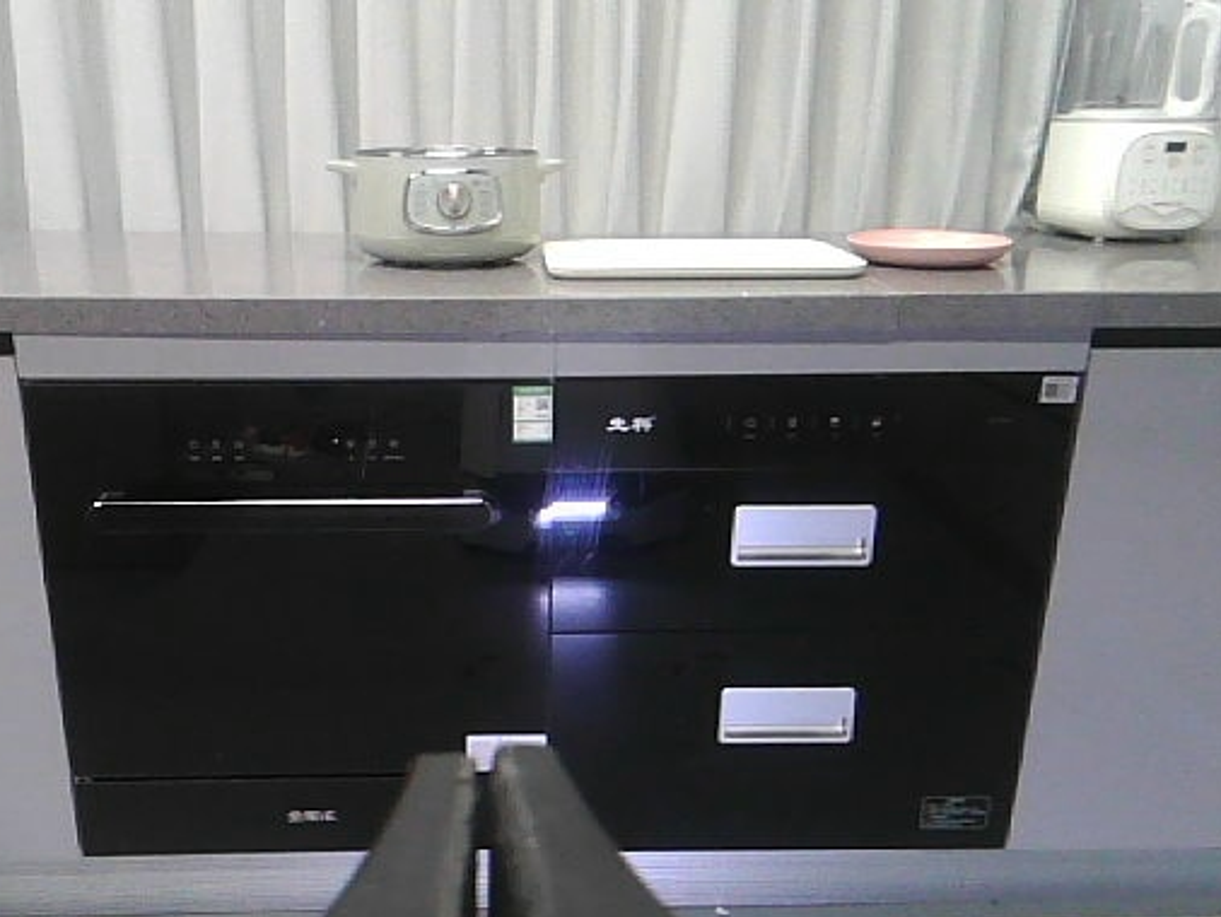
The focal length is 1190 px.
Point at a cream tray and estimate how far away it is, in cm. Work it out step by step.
Pixel: (700, 257)
Endpoints: (544, 260), (865, 260)
Apparent size = 865 - 544 = 321 px
True size: about 38.8 cm
Distance from the camera = focal length * true size / apparent size = 1190 * 38.8 / 321 = 143.8 cm
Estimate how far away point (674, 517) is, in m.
1.320
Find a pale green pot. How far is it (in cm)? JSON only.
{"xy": [447, 203], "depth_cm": 140.9}
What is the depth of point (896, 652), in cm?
138.8
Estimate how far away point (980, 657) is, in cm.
139.1
